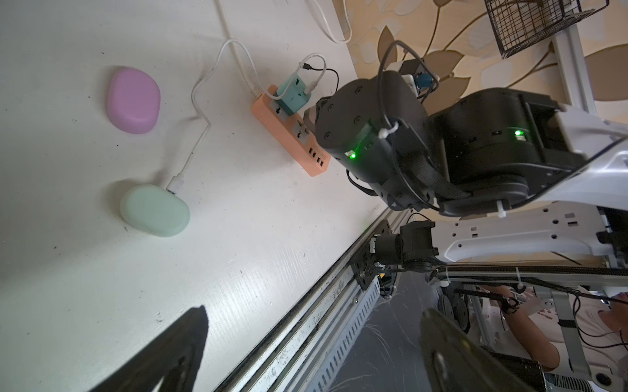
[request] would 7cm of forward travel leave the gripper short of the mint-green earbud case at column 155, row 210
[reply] Yes.
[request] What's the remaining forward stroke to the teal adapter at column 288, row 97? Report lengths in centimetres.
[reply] It's 29.1cm.
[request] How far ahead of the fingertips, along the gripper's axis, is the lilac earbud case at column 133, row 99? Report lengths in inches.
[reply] Roughly 6.7in.
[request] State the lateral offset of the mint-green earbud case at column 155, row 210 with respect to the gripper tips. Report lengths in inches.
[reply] Looks like 5.9in left.
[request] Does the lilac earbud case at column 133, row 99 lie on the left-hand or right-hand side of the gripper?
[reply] I'd say left.
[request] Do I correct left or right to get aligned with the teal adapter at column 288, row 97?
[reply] Hmm, left.
